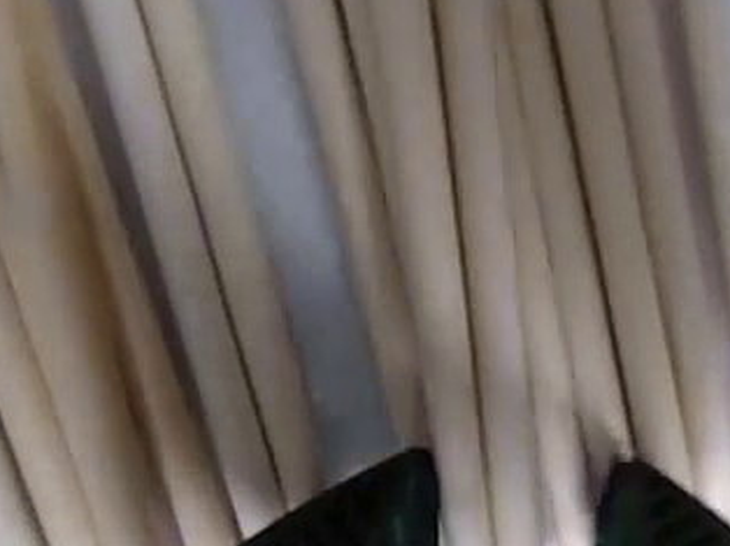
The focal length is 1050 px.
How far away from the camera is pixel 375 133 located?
0.13 metres

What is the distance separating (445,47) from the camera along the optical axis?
0.13 m

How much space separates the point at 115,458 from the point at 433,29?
0.218ft

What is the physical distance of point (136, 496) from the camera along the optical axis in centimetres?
13.7

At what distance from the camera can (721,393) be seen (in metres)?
0.14

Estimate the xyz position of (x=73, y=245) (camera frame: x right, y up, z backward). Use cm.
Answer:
(-3.4, 0.3, -12.9)

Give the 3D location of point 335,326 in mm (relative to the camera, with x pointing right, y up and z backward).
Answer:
(-4, -7, -138)

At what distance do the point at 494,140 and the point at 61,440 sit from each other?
6.5 cm

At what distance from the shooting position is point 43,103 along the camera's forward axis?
12.5cm

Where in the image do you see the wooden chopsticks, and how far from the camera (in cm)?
(440, 212), 13.1 cm

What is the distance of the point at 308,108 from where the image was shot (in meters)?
0.13

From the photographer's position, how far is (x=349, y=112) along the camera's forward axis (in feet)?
0.42

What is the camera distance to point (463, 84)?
0.418 feet

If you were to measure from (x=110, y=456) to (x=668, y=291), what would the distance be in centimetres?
7.6

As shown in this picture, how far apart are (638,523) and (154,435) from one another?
0.202 ft
